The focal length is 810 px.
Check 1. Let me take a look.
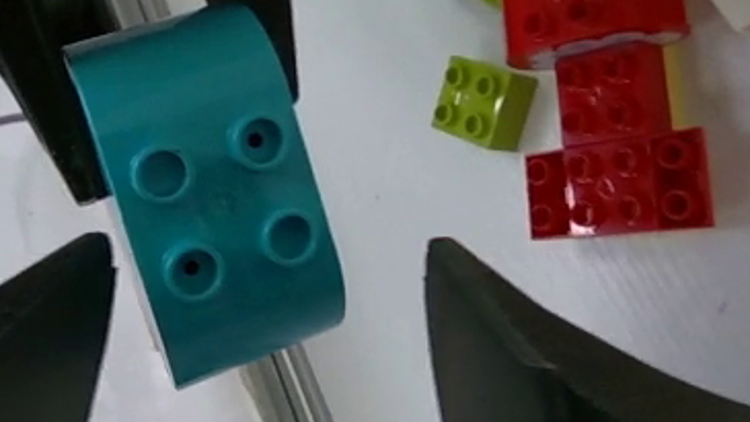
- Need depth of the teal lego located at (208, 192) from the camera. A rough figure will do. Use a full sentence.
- The teal lego located at (208, 192) appears at a camera distance of 13cm.
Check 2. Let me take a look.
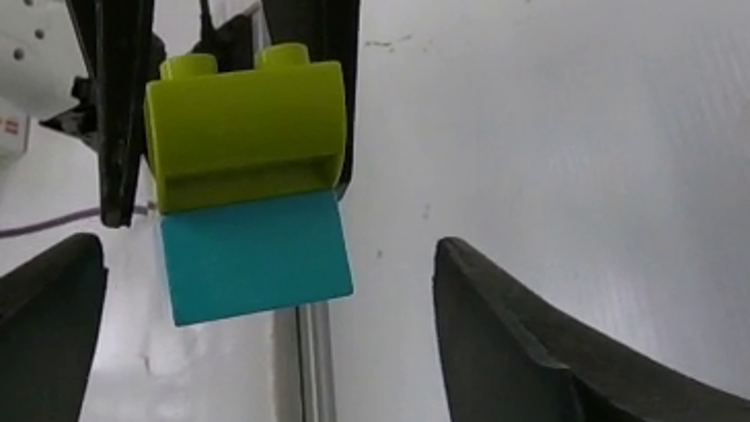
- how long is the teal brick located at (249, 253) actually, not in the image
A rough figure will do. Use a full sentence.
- The actual length of the teal brick located at (249, 253) is close to 3cm.
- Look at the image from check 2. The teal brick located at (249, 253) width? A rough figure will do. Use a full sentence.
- The teal brick located at (249, 253) measures 2cm across.
